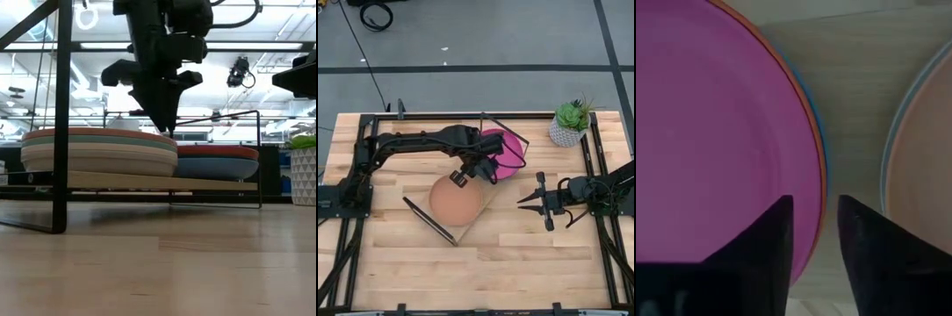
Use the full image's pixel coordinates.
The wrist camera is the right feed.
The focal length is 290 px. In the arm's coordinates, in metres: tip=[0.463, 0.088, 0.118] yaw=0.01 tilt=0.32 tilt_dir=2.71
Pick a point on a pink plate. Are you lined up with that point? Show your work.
Pink plate: at (653, 131)
Spot straight below the gripper: (843, 170)
Error right in the image ~ -0.106 m
Error up in the image ~ 0.024 m
Image right, in the arm's axes = (cos(yaw), sin(yaw)) = (cos(0.01), sin(0.01)) = (1.000, 0.010)
Image up, in the arm's axes = (-sin(yaw), cos(yaw)) = (-0.010, 1.000)
Move = error right * image right + error up * image up = -0.106 * (1.000, 0.010) + 0.024 * (-0.010, 1.000) = (-0.106, 0.023) m
New position = tip + move = (0.463, 0.088) + (-0.106, 0.023) = (0.357, 0.111) m
Distance to move = sqrt((-0.106)**2 + 0.023**2) = 0.108 m
Lined up (within 0.02 m)? 0.108 >= 0.02, so no
